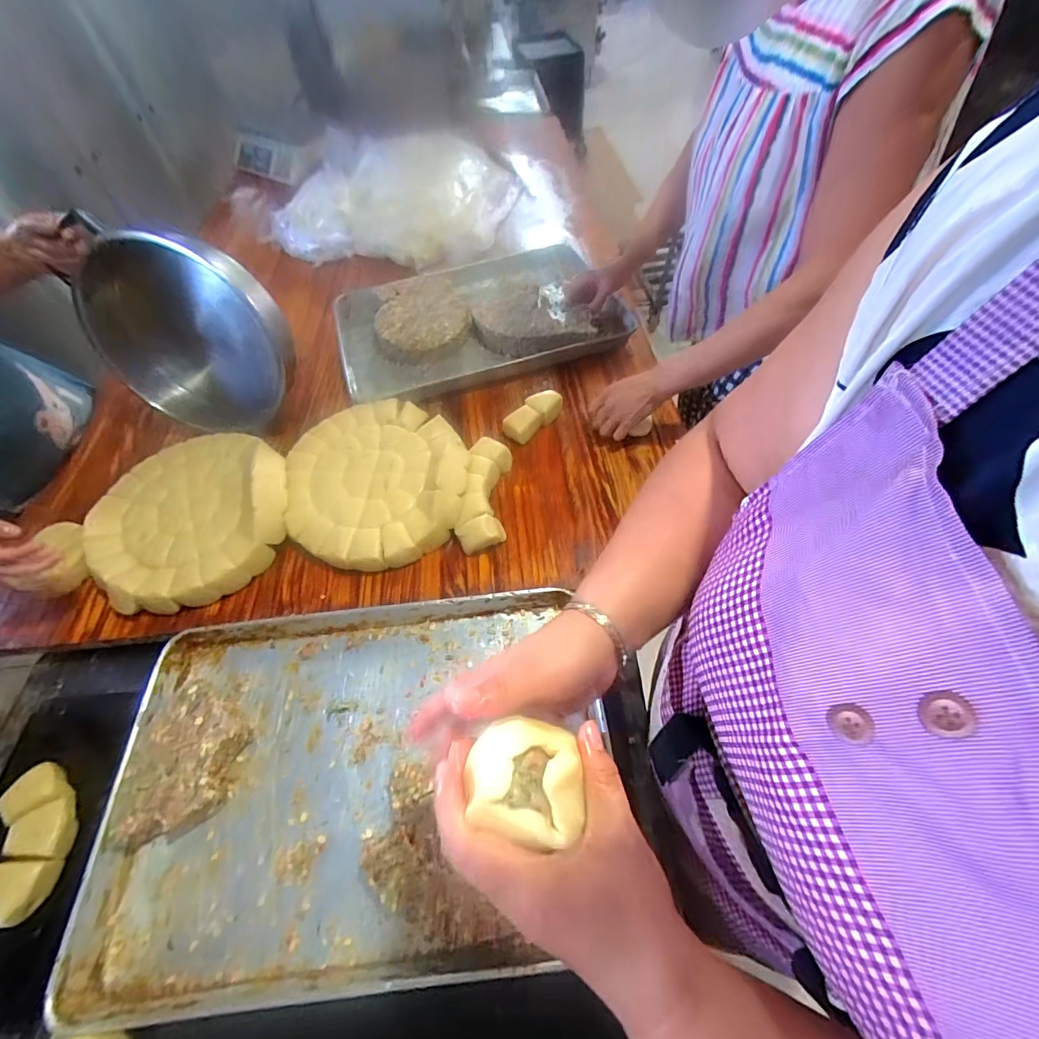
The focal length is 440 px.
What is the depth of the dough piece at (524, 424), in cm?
81.7
